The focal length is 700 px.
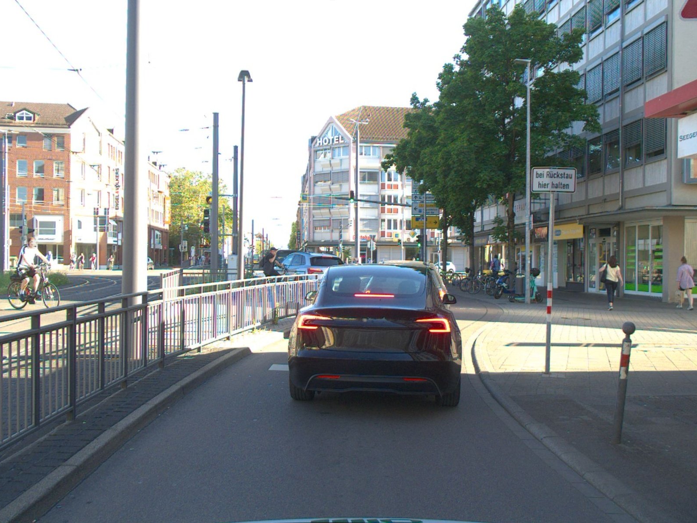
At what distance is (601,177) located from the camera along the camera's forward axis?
31915 mm

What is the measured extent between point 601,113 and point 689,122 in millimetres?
24127

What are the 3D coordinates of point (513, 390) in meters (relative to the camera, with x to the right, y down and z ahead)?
(1.94, 1.44, 8.35)

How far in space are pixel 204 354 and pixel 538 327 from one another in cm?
870

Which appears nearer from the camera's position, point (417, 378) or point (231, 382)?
point (417, 378)

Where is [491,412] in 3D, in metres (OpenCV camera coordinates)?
(1.46, 1.47, 7.25)

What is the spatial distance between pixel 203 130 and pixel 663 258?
57.9 ft

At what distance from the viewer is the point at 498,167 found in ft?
92.8

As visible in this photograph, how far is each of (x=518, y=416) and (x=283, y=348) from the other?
216 inches

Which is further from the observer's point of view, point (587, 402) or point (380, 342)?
point (587, 402)

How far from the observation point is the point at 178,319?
932 centimetres

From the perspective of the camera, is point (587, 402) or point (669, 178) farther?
point (669, 178)

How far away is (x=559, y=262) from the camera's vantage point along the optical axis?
121 ft

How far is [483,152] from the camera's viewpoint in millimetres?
33785

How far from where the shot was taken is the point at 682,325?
1778 cm

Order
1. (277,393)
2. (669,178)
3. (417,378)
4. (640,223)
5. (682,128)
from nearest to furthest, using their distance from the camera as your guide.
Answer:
(417,378) < (277,393) < (682,128) < (669,178) < (640,223)

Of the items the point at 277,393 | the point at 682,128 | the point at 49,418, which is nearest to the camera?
the point at 49,418

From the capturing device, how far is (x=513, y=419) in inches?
276

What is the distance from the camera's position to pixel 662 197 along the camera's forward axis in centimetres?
2672

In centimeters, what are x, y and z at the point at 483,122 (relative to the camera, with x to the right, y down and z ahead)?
(531, -522, 2780)

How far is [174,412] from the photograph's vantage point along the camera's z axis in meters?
6.95

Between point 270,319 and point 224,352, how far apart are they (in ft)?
12.4

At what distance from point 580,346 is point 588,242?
2197 centimetres
